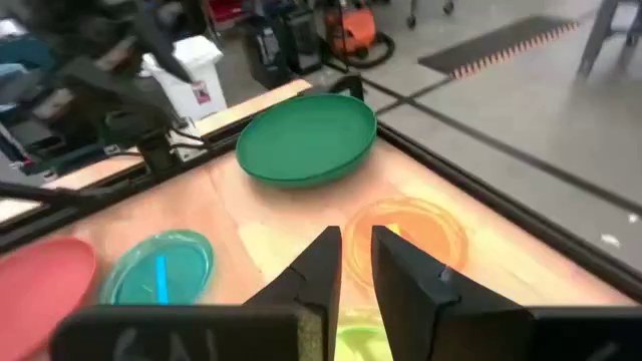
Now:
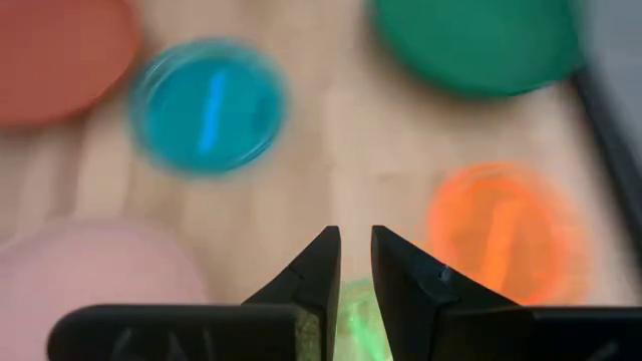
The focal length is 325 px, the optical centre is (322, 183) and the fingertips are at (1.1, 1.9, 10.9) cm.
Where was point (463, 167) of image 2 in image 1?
[348, 220]
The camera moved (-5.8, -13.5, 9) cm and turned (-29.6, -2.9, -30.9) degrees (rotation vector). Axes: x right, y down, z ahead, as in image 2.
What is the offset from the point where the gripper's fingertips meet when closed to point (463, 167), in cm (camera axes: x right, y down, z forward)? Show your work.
In image 1: (348, 220)
Lens distortion: small
Corrected for the turn = (348, 220) rotated by (29.6, 2.9, 30.9) degrees = (389, 67)
Parallax in y = 67 - 167 = -100 px
Pixels from centre = 67 - 183 = -116 px
Depth = (focal length × move down - pixels from centre × move ahead) / parallax = (325 × (-13.5) - (-116) × 9) / (-100) = (-4387.5 - (-1044)) / (-100) = -3343.5 / (-100) = 33.4 cm
Right of the camera ≈ 14.7 cm
Down from the camera ≈ -1.7 cm
Offset = (right, down, depth) - fingertips = (14.7, -1.7, 33.4) - (1.1, 1.9, 10.9) = (13.6, -3.6, 22.5) cm
Would the fingertips close on that exact spot? no
